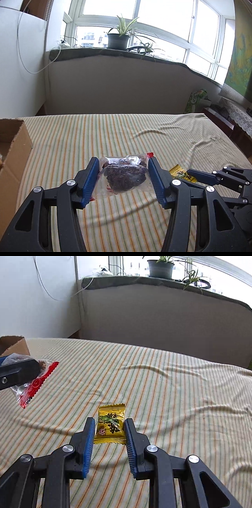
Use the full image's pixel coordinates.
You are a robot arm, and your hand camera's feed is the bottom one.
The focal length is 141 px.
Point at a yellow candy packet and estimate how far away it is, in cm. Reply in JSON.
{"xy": [111, 423], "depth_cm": 10.5}
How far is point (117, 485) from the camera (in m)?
0.12
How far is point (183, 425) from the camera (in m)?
0.17
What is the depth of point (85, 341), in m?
0.36
